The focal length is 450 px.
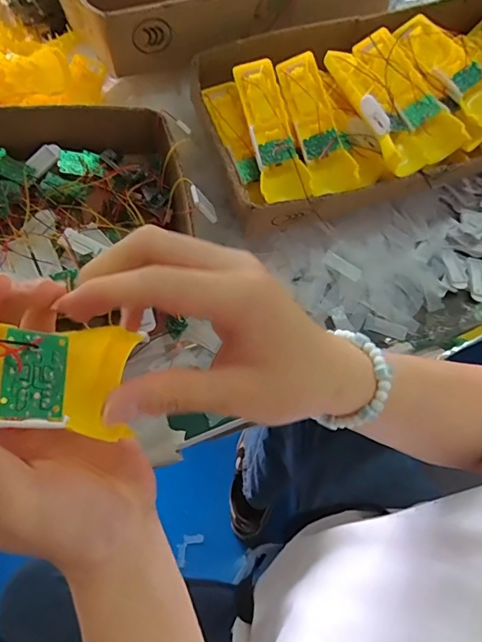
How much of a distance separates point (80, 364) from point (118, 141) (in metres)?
0.40

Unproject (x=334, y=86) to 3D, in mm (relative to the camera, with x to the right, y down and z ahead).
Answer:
(105, -264, 514)

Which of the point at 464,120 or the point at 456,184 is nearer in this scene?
the point at 464,120

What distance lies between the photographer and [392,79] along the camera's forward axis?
0.51m

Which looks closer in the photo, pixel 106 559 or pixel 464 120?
pixel 106 559

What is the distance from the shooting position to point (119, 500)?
21.1cm

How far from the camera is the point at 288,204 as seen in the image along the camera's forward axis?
1.543ft

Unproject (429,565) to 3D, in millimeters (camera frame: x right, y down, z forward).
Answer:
(109, 142, 264)

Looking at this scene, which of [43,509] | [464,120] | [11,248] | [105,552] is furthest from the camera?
[464,120]

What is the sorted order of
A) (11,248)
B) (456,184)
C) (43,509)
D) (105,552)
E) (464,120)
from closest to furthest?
(43,509)
(105,552)
(11,248)
(464,120)
(456,184)

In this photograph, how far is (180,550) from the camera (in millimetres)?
1085

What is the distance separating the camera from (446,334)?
1.782 feet

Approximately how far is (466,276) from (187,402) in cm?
50.4

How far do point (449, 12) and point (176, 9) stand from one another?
37.9cm

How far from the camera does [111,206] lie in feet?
1.67

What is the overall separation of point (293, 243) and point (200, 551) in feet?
2.86

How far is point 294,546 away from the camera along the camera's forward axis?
18.16 inches

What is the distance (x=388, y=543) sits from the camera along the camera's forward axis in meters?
0.32

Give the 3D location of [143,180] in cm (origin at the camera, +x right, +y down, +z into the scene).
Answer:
(-11.3, -16.1, 51.8)

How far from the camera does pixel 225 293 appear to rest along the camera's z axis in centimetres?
18.7

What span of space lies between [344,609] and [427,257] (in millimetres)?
429

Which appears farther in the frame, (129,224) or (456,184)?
(456,184)

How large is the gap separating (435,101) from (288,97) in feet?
0.54
